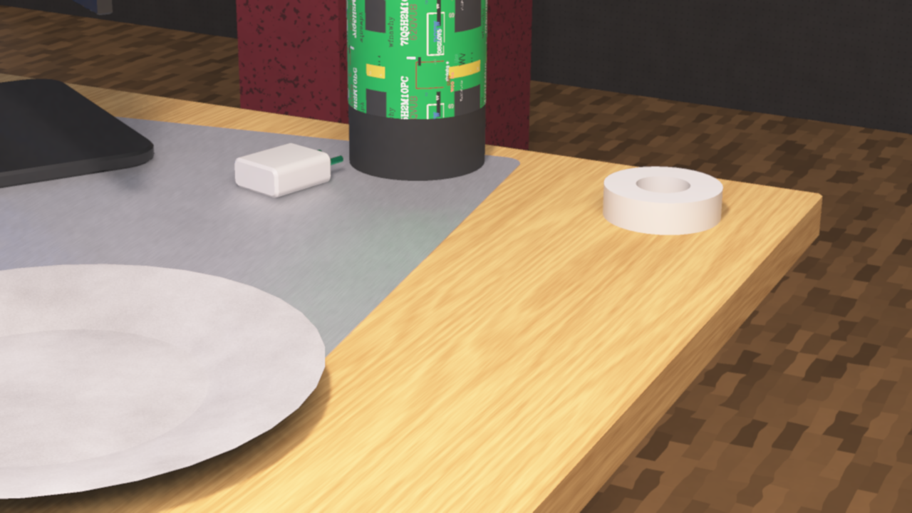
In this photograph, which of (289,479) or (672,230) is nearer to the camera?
(289,479)

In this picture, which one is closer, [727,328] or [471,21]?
[727,328]

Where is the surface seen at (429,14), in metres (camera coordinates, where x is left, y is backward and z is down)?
(0.016, -0.994, -0.146)

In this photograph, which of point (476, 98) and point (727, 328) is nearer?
point (727, 328)

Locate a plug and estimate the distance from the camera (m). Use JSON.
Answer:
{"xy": [283, 169], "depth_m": 0.993}

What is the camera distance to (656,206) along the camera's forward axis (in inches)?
36.90

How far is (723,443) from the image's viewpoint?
2.174 meters

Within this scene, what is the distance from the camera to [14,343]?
0.778 metres

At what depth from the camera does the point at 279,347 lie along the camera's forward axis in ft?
2.468

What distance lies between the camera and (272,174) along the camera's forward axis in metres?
0.990

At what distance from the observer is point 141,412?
2.329ft

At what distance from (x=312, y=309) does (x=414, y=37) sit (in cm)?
23.5

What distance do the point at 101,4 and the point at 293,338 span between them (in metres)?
0.221

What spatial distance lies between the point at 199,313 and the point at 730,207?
35.1 centimetres

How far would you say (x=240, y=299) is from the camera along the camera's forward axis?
2.629 feet

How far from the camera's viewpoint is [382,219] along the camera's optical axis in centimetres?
96.2

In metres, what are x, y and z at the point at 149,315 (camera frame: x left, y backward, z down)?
(0.148, -0.801, 0.029)

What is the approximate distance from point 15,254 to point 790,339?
1768 millimetres
